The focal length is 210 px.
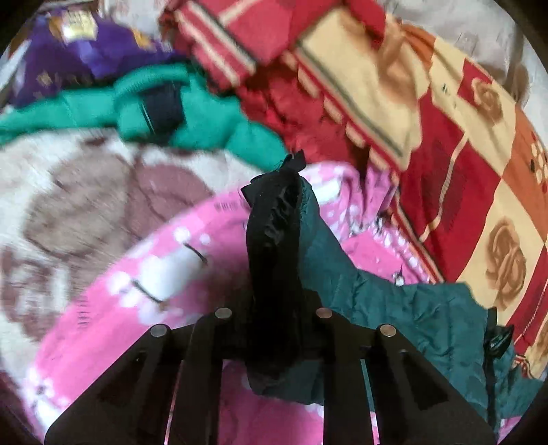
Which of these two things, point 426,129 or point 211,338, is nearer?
point 211,338

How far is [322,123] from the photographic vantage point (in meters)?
0.190

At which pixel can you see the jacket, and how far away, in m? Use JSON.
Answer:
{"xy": [428, 325], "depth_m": 0.171}

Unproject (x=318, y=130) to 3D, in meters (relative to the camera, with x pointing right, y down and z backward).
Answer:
(0.047, -0.094, -0.195)

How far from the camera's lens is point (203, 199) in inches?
5.36

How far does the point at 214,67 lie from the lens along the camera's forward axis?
0.149 m

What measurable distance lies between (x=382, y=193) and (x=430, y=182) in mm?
135

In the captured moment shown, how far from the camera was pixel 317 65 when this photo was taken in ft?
0.509

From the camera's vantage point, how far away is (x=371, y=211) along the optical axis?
0.772 ft

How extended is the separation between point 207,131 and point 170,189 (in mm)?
58

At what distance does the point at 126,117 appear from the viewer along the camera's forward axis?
0.367 feet

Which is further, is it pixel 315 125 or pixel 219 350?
pixel 315 125

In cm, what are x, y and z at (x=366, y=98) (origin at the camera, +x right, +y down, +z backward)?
(10.0, -13.2, -17.6)

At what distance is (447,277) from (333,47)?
0.403 meters

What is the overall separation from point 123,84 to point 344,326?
0.229 metres

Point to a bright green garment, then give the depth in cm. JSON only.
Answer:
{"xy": [192, 113], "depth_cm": 14.4}

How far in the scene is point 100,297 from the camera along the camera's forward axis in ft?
0.251

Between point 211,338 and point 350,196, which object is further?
point 350,196

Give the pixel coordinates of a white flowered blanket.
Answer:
(69,205)

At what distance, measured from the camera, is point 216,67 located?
0.489ft
